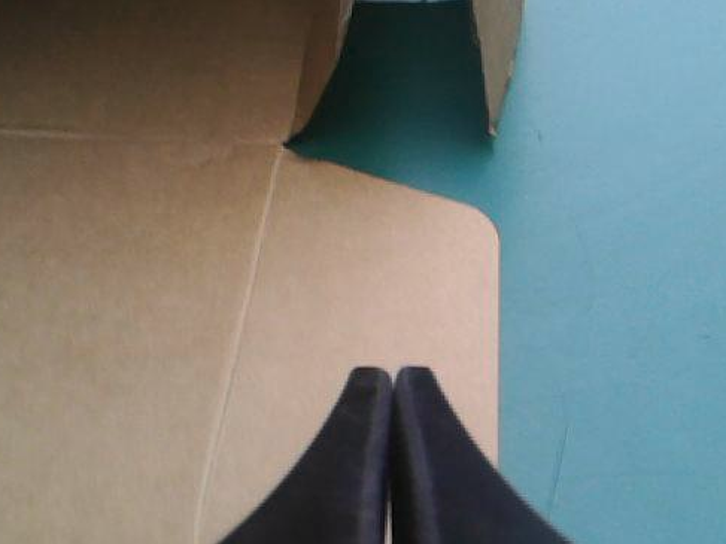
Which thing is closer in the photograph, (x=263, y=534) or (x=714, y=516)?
(x=263, y=534)

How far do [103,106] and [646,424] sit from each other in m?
0.254

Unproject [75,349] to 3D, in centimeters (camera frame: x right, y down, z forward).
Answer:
(-10.3, 2.8, 27.2)

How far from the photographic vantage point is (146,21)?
0.348 meters

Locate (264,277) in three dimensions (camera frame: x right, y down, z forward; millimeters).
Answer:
(-37, 2, 279)

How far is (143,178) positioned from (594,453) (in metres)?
0.202

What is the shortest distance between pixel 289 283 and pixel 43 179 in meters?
0.117

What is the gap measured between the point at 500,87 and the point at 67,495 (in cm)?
21.9

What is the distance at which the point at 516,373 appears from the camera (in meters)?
0.254

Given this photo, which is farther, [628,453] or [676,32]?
[676,32]

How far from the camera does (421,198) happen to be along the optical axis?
0.290 metres

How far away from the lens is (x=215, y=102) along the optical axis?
1.055 ft

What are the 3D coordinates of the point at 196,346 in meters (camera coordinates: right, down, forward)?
(-0.060, 0.026, 0.268)

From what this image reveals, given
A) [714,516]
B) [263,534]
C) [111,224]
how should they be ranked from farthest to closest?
1. [111,224]
2. [714,516]
3. [263,534]

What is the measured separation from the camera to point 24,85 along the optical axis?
334 millimetres

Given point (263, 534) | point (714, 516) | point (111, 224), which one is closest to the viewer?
point (263, 534)

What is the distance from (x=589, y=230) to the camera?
0.277 metres

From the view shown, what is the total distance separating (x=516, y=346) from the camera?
25.8 cm

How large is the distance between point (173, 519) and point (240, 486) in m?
0.023

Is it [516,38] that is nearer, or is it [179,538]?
[179,538]

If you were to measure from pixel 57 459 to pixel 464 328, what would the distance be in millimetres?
144

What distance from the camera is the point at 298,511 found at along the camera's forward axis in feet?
0.259

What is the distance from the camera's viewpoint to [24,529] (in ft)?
0.803
